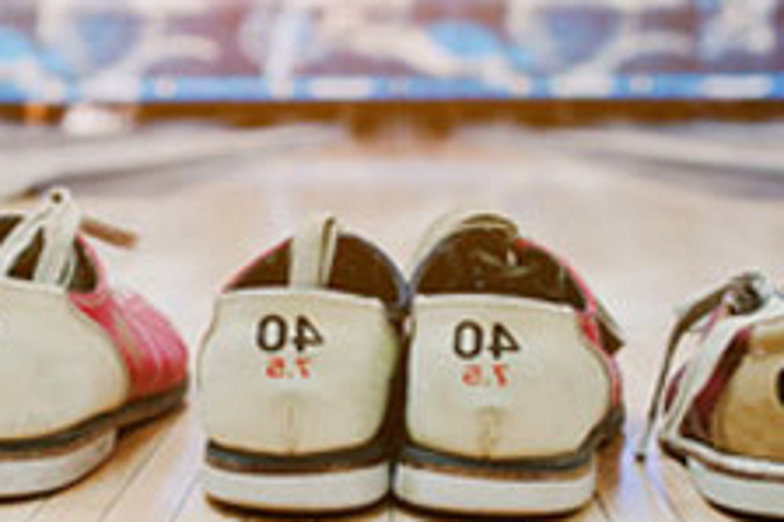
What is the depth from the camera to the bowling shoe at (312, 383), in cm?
115.1
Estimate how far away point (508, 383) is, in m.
1.144
